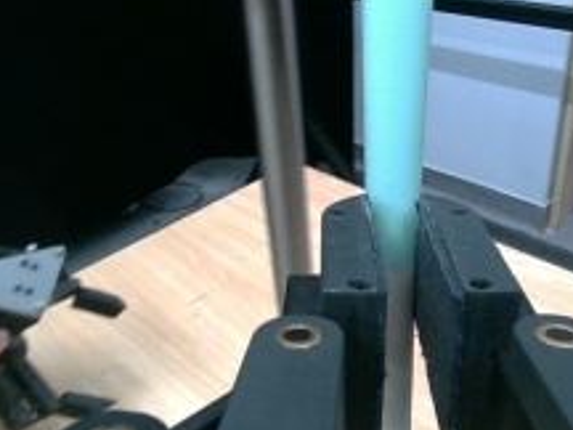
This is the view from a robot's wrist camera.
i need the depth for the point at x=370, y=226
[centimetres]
approx. 9.2 cm
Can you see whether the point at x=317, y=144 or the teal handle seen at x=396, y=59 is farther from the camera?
the point at x=317, y=144
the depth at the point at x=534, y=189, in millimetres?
approx. 1613 mm
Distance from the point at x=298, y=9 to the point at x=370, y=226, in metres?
approx. 1.632 m
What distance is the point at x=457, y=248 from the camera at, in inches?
approx. 3.3 in
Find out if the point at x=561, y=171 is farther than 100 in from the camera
no
